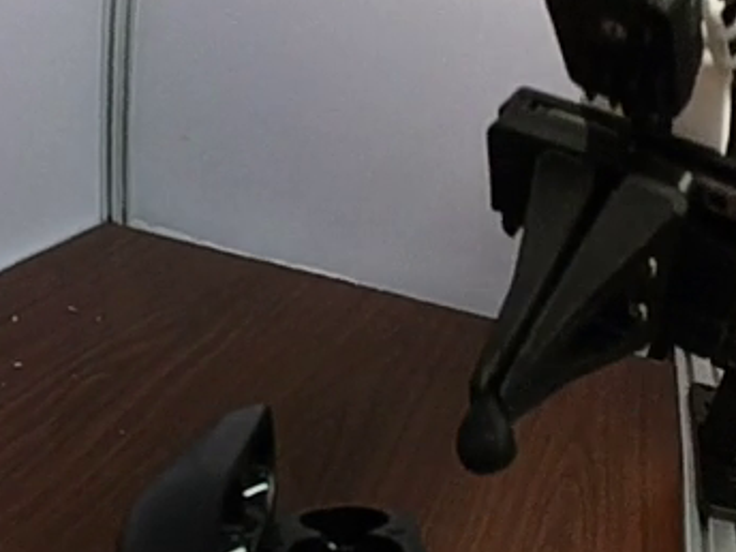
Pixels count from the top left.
How far into the scene is the point at (161,234), counting from the camera?
approx. 86.8 centimetres

how much further is the point at (416,110) than the point at (600,249) from the cam
approx. 57.4 centimetres

So which is further, the point at (553,431) or the point at (5,527)?
the point at (553,431)

